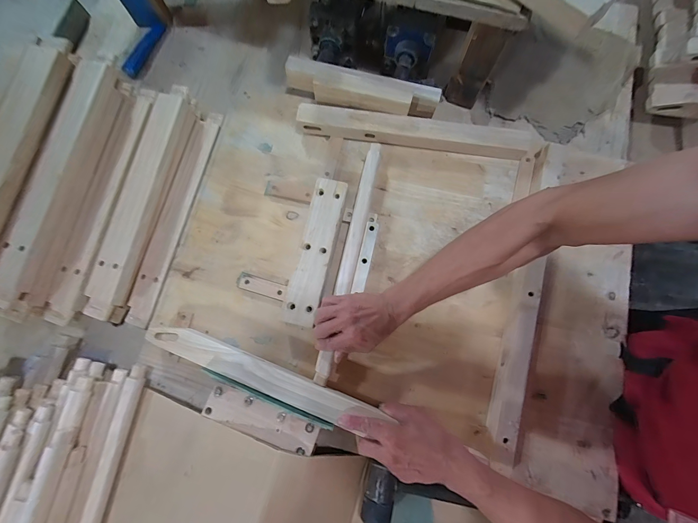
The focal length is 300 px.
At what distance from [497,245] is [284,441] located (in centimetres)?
39.9

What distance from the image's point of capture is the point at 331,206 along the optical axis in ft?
1.724

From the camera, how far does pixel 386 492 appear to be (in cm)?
45.3

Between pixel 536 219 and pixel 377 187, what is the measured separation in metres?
0.293

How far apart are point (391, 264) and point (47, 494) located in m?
0.587

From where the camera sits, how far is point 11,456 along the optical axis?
40.5cm

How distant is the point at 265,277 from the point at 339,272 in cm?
13.6

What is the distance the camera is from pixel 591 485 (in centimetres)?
46.5

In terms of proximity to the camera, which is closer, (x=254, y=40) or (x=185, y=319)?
(x=185, y=319)

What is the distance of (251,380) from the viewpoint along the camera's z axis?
1.547ft

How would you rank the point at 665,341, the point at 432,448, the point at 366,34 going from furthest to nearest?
1. the point at 366,34
2. the point at 665,341
3. the point at 432,448

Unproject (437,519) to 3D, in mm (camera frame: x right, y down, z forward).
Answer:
(143, 419, 495)

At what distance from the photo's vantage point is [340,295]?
50.0 cm

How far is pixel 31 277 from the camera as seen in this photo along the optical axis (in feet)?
1.473

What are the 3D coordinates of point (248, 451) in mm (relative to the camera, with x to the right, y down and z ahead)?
(-145, 275, 440)

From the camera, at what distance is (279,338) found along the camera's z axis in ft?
1.718

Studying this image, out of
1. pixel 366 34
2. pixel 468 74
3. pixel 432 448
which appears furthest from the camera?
pixel 366 34

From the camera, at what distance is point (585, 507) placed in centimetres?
46.3

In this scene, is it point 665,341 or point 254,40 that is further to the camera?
point 254,40

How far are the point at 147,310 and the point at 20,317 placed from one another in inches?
6.40

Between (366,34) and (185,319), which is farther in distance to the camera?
(366,34)

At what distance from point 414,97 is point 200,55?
19.09 inches

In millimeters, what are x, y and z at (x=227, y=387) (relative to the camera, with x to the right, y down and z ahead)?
(-181, 188, 452)
